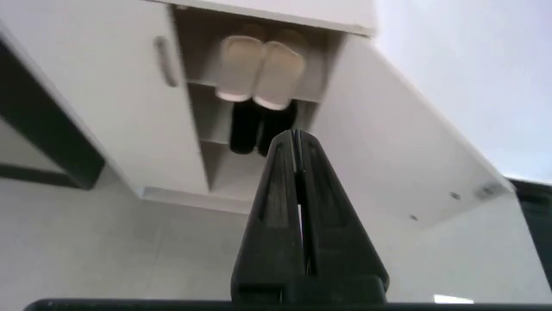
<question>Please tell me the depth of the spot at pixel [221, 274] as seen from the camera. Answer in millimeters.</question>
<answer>872 millimeters.</answer>
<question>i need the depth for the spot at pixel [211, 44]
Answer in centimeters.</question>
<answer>59.9 centimeters.</answer>
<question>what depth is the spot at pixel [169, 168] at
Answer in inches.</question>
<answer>33.1 inches.</answer>
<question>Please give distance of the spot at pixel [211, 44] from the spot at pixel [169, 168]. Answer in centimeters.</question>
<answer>41.0 centimeters.</answer>
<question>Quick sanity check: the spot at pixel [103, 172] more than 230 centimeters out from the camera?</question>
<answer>No.</answer>
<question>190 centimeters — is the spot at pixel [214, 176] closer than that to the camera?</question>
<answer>Yes.</answer>
